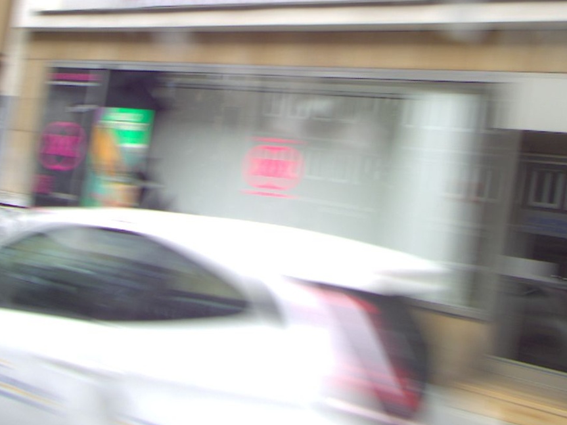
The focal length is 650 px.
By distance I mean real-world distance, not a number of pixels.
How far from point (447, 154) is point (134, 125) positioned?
368 centimetres

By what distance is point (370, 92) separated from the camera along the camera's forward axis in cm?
691

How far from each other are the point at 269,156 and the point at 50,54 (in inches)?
130

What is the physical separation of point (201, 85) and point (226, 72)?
3.35ft

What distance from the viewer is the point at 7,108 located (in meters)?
8.59

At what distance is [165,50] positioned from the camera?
292 inches

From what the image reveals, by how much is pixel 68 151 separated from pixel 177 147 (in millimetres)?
1373

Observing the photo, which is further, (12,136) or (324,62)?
(12,136)

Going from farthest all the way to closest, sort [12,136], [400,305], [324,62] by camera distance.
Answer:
1. [12,136]
2. [324,62]
3. [400,305]

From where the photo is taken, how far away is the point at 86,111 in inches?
309

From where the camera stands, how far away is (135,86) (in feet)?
24.8

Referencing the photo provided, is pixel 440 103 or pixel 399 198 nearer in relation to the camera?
pixel 440 103

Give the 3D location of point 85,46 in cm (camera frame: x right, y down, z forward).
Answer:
(-248, -200, 797)

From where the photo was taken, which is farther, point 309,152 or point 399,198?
point 309,152

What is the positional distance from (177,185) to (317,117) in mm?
2100

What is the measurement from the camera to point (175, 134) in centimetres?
806

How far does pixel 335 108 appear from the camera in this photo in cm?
713

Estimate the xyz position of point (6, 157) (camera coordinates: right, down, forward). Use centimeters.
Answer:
(-373, -71, 846)

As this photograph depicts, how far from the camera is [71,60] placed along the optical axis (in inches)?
318

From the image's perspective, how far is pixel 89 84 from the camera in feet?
25.9

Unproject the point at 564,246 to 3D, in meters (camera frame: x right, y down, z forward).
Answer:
(3.58, 0.42, 8.59)

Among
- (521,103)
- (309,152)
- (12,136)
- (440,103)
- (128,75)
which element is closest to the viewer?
(521,103)

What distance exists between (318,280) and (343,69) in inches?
171
